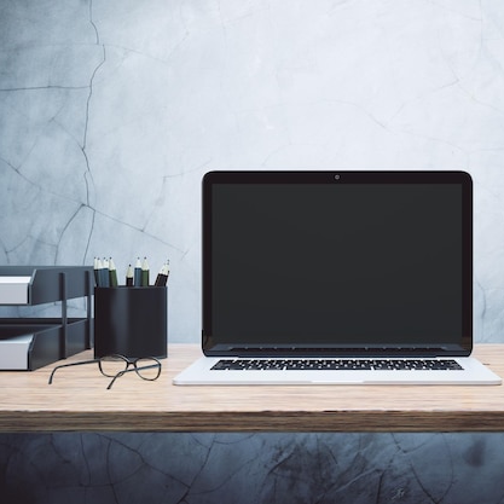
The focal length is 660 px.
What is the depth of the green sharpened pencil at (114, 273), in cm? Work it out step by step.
Opposite edges: (110, 257), (114, 287)
Real size across the line of sight ≈ 5.4 cm
Size in pixels = √((114 − 110)² + (287 − 257)²) = 30 px
Depth = focal length × real size / size in pixels = 660 × 5.4 / 30 = 118.8 cm
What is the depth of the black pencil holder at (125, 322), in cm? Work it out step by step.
Opposite edges: (93, 322), (167, 322)
Real size across the line of sight ≈ 12.9 cm
Size in pixels = 167 − 93 = 74 px
Depth = focal length × real size / size in pixels = 660 × 12.9 / 74 = 115.1 cm
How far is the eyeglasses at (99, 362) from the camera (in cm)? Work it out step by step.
Opposite edges: (47, 383), (161, 364)
Real size across the line of sight ≈ 19.0 cm
Size in pixels = √((161 − 47)² + (383 − 364)²) = 116 px
Depth = focal length × real size / size in pixels = 660 × 19.0 / 116 = 108.1 cm
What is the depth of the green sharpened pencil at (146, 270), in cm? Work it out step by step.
Opposite edges: (145, 256), (145, 286)
Real size across the line of sight ≈ 5.5 cm
Size in pixels = 286 − 256 = 30 px
Depth = focal length × real size / size in pixels = 660 × 5.5 / 30 = 121.0 cm
